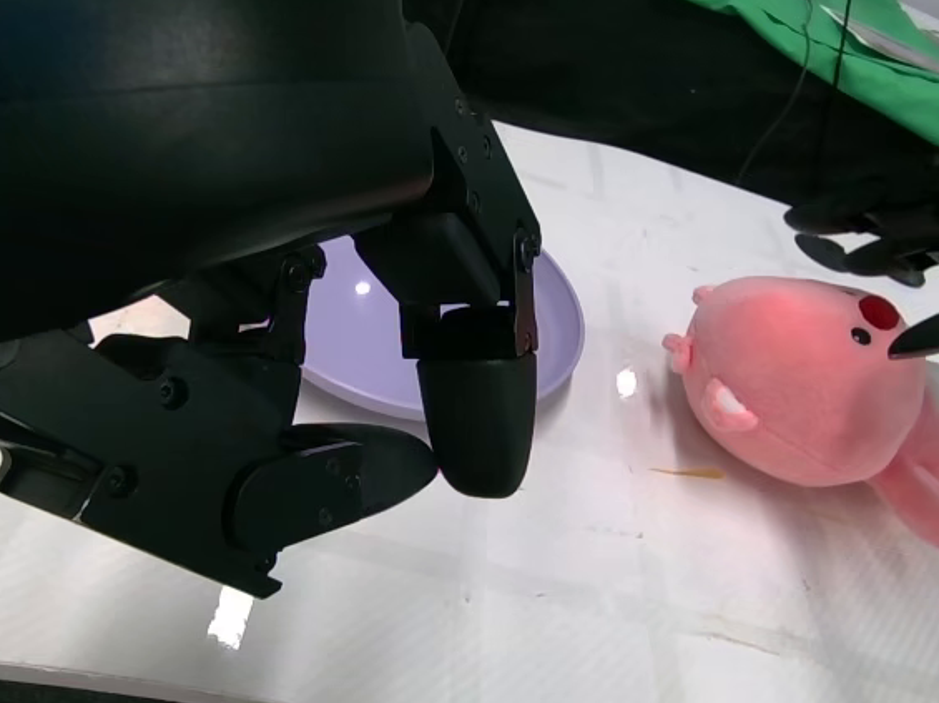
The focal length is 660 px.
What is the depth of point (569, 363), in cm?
36.1
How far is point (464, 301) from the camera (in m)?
0.119
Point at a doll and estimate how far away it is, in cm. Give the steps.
Location: (808, 384)
Edges: (795, 484), (879, 296)
Size in pixels = √((879 - 795)² + (484 - 296)²) = 206 px
Physical size ≈ 10.0 cm
Depth = focal length × physical size / size in pixels = 660 × 10.0 / 206 = 32.0 cm
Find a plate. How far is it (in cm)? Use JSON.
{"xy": [559, 316], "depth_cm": 39.2}
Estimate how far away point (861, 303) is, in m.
0.316
